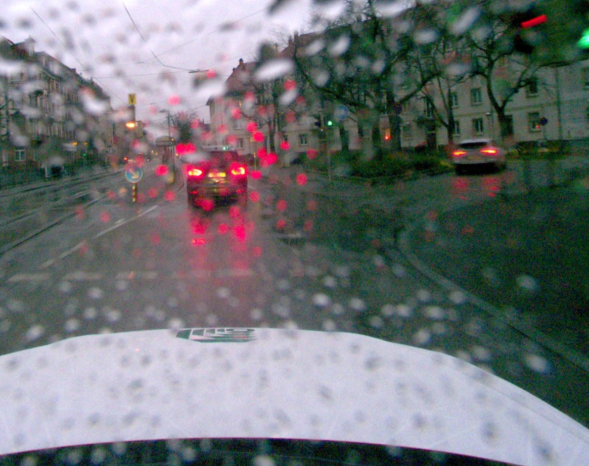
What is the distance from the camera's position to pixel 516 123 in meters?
46.8

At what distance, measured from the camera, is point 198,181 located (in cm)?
1344

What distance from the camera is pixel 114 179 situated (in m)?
15.2

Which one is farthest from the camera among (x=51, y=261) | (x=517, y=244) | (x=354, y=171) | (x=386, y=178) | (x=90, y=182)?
(x=354, y=171)

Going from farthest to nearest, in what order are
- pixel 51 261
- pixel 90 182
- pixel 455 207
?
pixel 90 182, pixel 455 207, pixel 51 261

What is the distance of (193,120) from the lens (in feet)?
52.0

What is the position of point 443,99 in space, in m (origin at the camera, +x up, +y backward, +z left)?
(14.48, -54.17, -15.74)

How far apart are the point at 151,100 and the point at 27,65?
5755 centimetres

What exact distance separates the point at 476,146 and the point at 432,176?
257cm

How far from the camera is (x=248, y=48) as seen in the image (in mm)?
34783

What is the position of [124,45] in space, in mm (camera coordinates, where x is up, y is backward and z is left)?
(6301, -15092, 5883)

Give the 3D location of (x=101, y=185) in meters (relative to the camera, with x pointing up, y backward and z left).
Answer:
(1.46, -15.07, 6.44)

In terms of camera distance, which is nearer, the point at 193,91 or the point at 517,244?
the point at 517,244

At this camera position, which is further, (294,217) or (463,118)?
(463,118)

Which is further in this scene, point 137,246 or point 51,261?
point 137,246

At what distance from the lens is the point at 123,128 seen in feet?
49.8

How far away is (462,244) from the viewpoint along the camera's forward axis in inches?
309

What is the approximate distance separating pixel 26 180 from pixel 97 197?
17.4 metres

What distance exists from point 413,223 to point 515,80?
42069 mm

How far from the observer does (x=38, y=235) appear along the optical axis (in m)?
8.92

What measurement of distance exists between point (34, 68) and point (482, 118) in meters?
57.4

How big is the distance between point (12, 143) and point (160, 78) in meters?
55.9

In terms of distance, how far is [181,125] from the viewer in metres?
15.7
